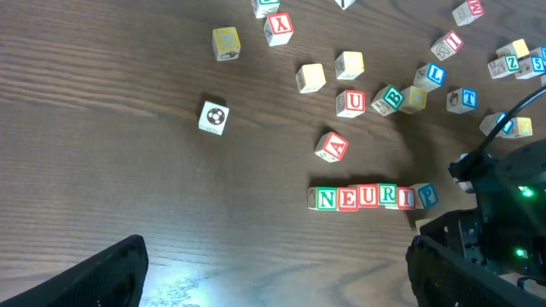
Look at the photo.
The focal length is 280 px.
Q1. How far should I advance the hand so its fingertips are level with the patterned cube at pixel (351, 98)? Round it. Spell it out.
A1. Thirty-one centimetres

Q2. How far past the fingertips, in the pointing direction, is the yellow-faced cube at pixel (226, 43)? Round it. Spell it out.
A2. Thirty-one centimetres

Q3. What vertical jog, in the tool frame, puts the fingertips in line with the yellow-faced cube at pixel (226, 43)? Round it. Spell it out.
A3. Up four centimetres

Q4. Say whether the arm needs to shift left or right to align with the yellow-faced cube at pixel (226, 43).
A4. Left

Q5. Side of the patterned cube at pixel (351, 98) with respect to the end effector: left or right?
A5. Right

